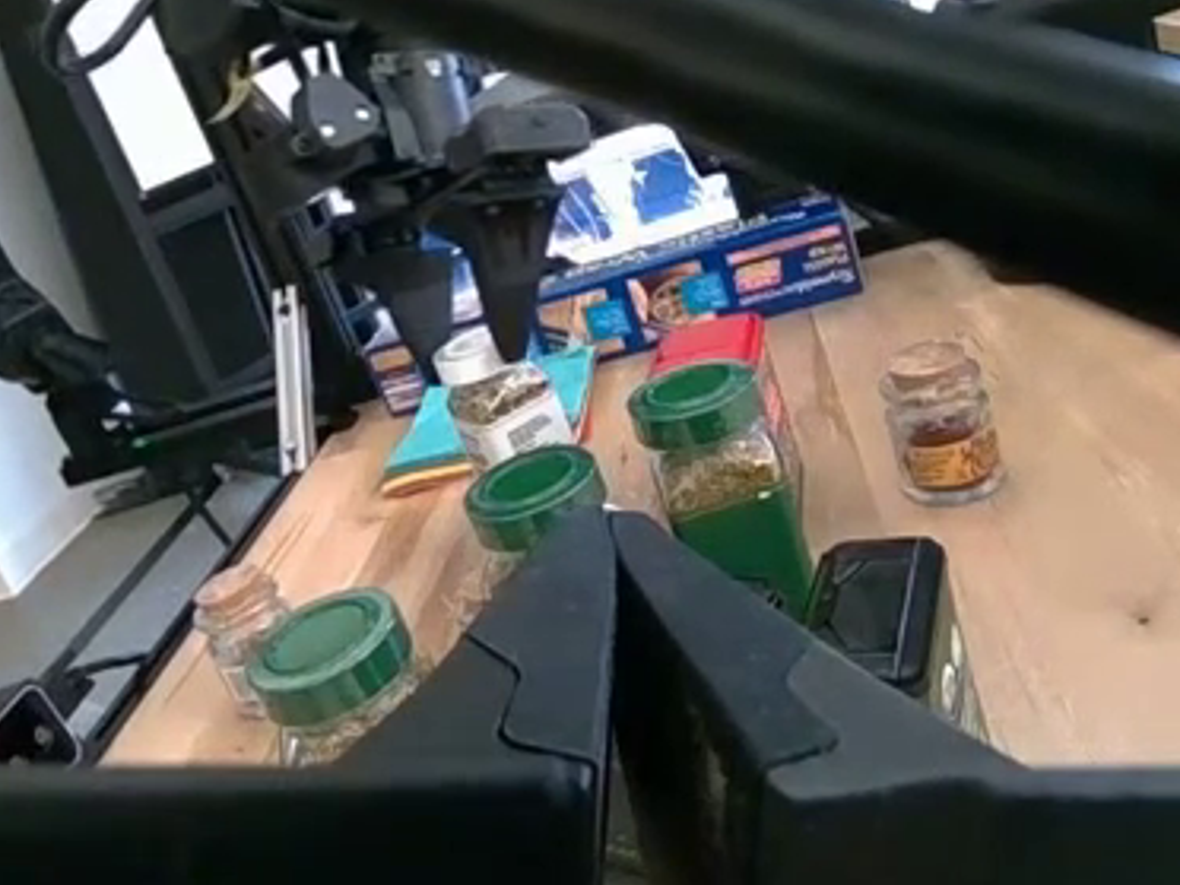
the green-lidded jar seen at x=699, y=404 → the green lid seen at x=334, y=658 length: 14.0 cm
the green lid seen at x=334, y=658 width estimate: 4.1 cm
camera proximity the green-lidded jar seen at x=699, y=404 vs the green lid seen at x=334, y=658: The green lid
